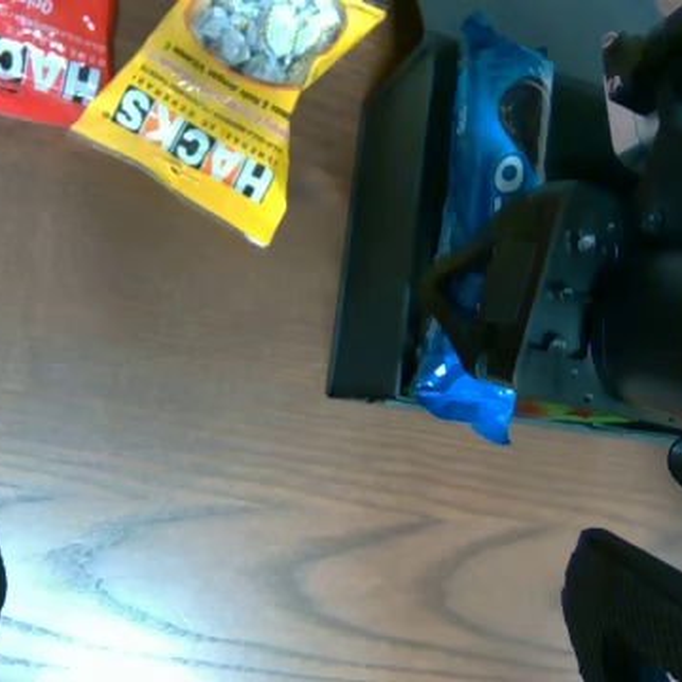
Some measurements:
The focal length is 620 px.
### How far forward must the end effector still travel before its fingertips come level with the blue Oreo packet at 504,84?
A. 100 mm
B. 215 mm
B.

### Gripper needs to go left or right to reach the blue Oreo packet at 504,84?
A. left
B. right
B.

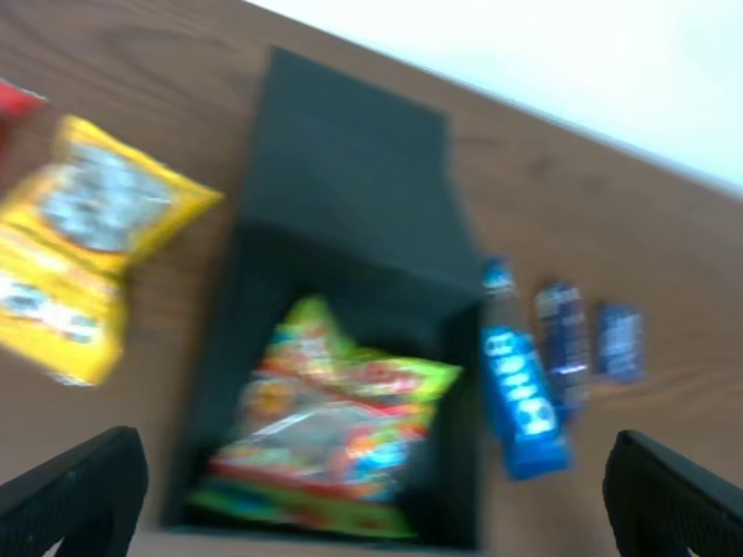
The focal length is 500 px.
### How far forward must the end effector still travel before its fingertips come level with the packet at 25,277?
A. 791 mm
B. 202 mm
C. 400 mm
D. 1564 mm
B.

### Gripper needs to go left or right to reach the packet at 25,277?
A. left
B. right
A.

